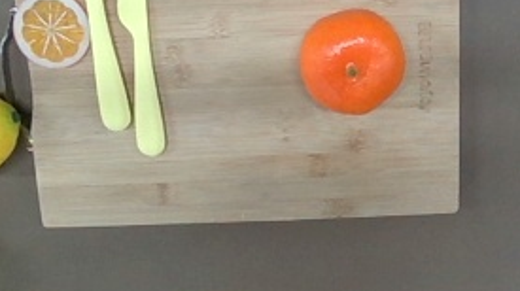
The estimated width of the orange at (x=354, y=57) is 7.2 cm.
